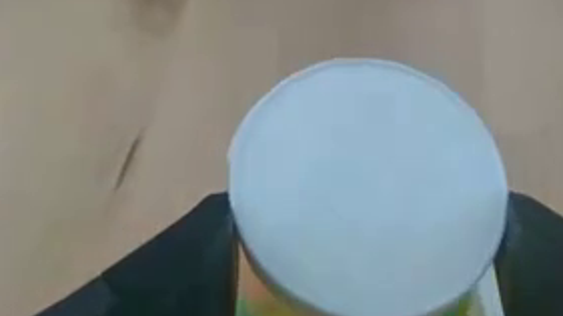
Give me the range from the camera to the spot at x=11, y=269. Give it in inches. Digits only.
9.3

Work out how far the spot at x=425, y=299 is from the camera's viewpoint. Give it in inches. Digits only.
3.8

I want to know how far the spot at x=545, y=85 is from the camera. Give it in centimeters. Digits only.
28.8

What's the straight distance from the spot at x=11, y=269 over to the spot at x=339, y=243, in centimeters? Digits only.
17.6

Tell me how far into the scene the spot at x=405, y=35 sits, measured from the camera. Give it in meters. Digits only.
0.300

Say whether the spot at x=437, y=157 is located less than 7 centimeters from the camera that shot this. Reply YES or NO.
NO

